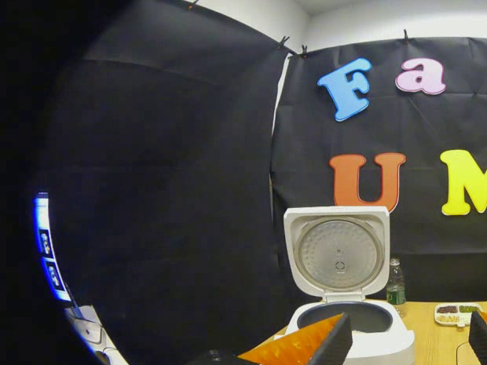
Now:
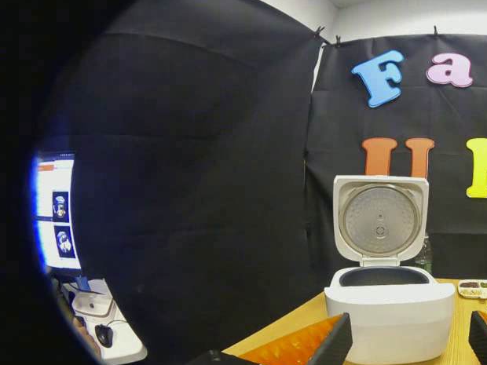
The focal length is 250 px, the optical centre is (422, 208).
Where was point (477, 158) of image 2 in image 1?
[453, 171]
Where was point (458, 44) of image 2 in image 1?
[430, 48]
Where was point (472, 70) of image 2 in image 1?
[445, 75]
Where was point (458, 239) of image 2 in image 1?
[434, 260]
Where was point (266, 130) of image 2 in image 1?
[230, 152]
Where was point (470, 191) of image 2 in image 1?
[445, 209]
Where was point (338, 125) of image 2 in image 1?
[304, 142]
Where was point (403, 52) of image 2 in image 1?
[371, 60]
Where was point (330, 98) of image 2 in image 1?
[295, 113]
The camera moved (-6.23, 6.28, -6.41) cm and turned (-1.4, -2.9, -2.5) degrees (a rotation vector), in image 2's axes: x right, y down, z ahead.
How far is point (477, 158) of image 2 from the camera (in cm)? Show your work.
In image 1: (453, 171)
Lens distortion: too large to triangulate
Depth by eye: about 105.3 cm
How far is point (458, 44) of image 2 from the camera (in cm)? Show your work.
In image 1: (430, 48)
Lens distortion: too large to triangulate
Depth by eye: about 104.7 cm
